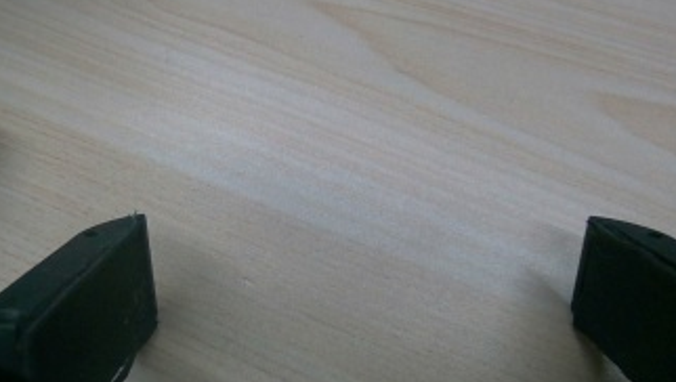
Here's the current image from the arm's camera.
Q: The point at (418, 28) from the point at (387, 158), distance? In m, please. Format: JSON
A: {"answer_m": 0.049}
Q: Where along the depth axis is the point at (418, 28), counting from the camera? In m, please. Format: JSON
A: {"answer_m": 0.141}
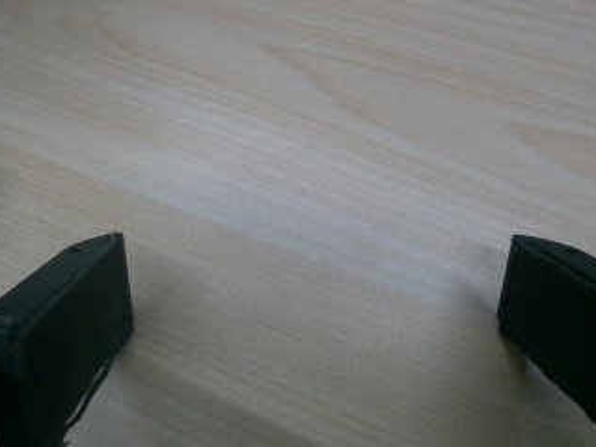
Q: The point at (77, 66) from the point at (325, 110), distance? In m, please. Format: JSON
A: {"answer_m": 0.088}
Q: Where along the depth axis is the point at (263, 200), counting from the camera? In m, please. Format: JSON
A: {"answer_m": 0.115}
